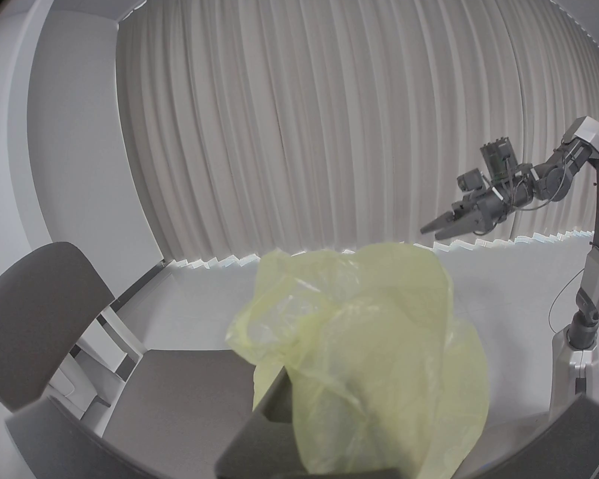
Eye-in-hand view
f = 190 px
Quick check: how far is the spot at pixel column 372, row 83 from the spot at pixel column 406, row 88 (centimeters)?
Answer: 22.6 centimeters.
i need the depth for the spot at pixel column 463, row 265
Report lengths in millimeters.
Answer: 1114 millimeters.
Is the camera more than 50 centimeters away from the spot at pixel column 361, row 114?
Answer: Yes.
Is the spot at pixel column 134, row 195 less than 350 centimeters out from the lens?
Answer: Yes.
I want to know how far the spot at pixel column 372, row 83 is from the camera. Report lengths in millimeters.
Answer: 977 millimeters.
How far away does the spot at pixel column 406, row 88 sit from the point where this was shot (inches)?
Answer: 36.8 inches.
